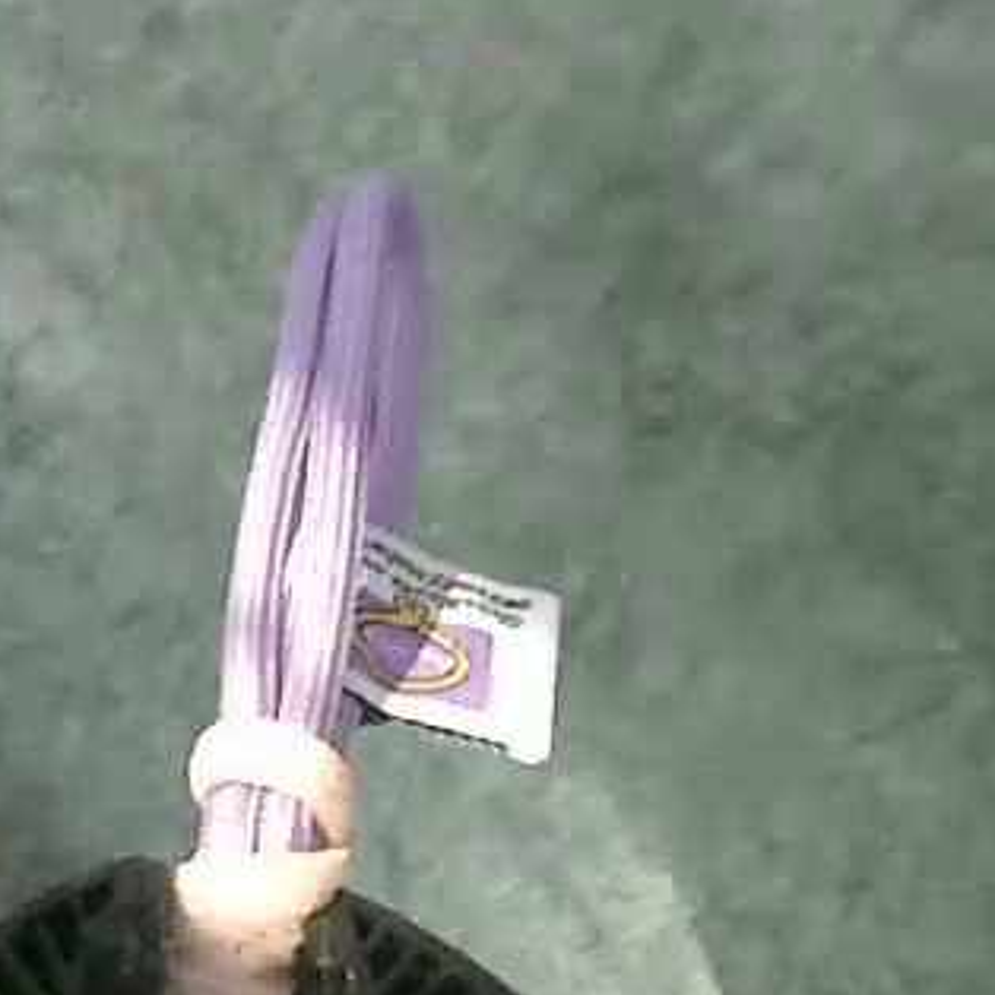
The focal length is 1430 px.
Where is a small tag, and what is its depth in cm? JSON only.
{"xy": [454, 644], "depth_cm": 13.9}
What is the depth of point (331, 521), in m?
0.132
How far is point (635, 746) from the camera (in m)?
0.260
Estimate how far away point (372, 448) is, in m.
0.138
